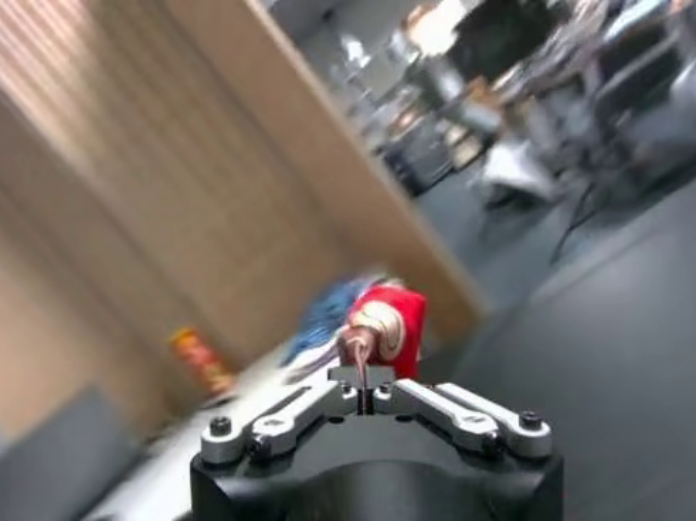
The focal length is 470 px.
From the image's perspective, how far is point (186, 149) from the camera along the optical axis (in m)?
1.326

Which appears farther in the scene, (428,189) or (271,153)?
(428,189)

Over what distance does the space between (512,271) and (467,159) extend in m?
3.444

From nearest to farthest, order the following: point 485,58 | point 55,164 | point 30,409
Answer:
point 55,164 → point 30,409 → point 485,58

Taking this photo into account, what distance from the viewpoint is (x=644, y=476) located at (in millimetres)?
321

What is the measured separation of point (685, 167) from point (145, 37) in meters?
2.398

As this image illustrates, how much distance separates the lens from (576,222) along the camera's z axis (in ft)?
8.344

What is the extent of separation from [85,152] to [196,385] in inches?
31.14

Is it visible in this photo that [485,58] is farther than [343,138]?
Yes

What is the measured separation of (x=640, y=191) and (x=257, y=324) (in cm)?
191.3

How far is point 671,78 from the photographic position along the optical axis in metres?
3.350

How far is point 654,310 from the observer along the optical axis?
17.64 inches

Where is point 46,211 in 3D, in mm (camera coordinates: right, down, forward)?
(-988, -160, 1502)

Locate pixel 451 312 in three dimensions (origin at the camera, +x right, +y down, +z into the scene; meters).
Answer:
(0.259, 0.130, 1.172)

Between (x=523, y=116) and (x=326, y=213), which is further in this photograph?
(x=523, y=116)

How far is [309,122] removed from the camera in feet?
3.424

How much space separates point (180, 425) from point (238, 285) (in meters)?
0.432

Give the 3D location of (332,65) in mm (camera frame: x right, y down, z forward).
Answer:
(-235, -2905, 6951)

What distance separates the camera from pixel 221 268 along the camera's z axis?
55.61 inches

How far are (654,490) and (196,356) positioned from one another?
3.788 ft

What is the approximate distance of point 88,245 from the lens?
152.7 centimetres

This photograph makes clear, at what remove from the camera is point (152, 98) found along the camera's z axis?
1.278 meters

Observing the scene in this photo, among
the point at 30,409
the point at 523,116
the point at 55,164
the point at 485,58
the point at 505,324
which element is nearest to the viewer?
the point at 505,324
